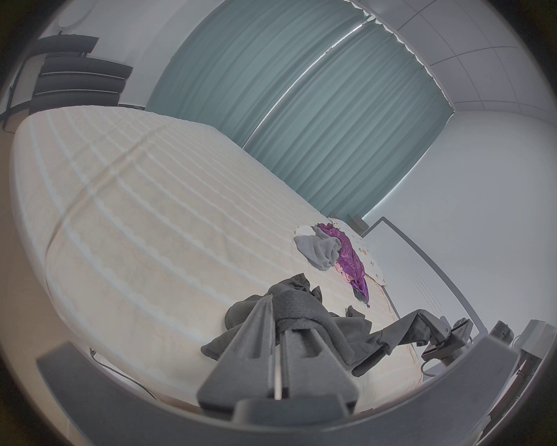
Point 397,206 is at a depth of 140 centimeters.
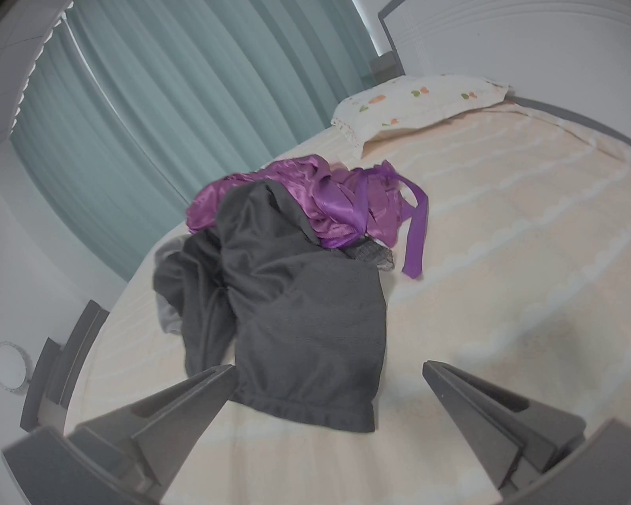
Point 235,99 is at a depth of 108 centimeters.
